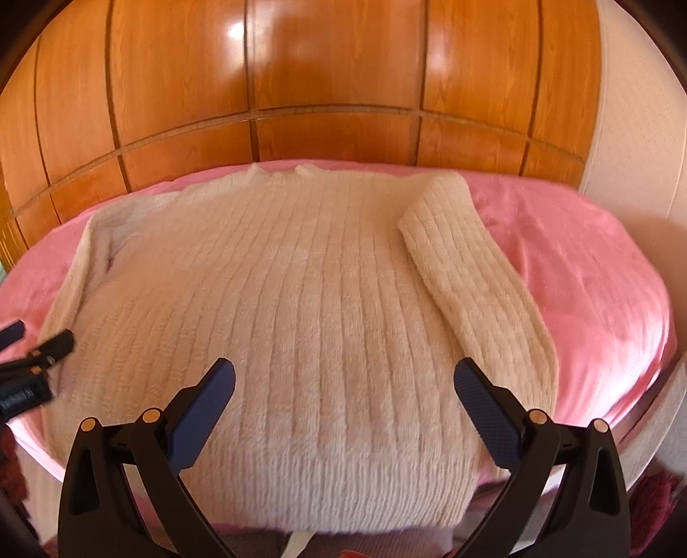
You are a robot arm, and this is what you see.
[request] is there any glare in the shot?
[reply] yeah, a bright spot on the wood panels
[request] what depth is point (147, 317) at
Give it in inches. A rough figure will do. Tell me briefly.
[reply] 8 in from the camera.
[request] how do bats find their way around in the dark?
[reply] many bats use echolocation, making calls and listening for the echoes.
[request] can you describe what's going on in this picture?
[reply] a cream knitted garment is laid out on a pink padded surface, with shiny wood panels behind it. two dark gripper fingers reach in from the bottom, and part of another dark device shows at the left edge.
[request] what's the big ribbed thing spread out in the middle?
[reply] it looks like a knitted sweater laid out flat.
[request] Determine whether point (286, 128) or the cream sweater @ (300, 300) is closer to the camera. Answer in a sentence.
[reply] The nearer one is the cream sweater @ (300, 300).
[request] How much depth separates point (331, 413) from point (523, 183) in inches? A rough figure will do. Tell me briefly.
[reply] By about 14 in.
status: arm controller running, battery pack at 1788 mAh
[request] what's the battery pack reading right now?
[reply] 1788 mAh
